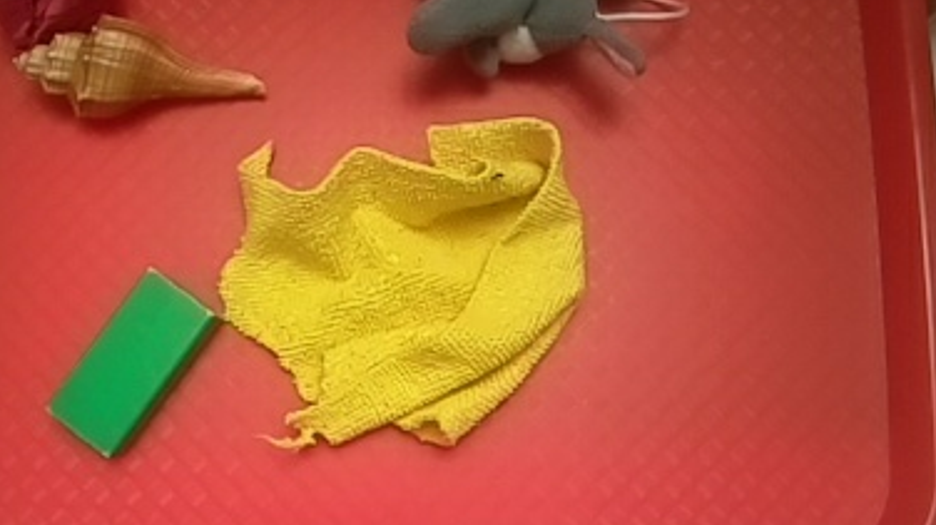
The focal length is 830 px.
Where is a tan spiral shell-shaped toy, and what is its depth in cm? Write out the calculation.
Location: (118, 68)
Opposite edges: (133, 22), (144, 103)
Apparent size = √((144 − 133)² + (103 − 22)²) = 82 px
True size ≈ 2.8 cm
Depth = focal length × true size ÷ apparent size = 830 × 2.8 ÷ 82 = 28.3 cm
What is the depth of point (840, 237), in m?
0.291
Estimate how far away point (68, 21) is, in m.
0.288
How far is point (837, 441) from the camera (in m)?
0.285
